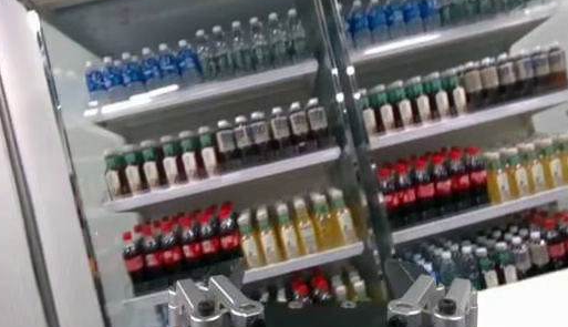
**Question:** Estimate the distance from the camera to the surface at 530,63. Use meters. Leave out the unit.
**Answer:** 1.41

**Question:** how far away is the surface at 433,110 from the camera in this shot
Use meters. Leave out the unit.
**Answer:** 1.41

**Question:** How far into the scene is the surface at 528,89, counting from the camera (meters)? Leave out the unit.
**Answer:** 1.43

**Question:** Estimate the camera's range to the surface at 105,166. Use meters. Leave out the unit.
**Answer:** 1.41

**Question:** Range to the surface at 81,177 (meters)? Leave out the unit.
**Answer:** 1.25

**Question:** I'd like to know the distance between the surface at 416,231 and the surface at 105,166. Use meters. Leave out the unit.
**Answer:** 1.20

**Question:** Is the surface at 416,231 in excess of 2.8 m from the lens?
**Answer:** no

**Question:** Camera distance of the surface at 80,30 (meters)? Leave out the unit.
**Answer:** 1.39

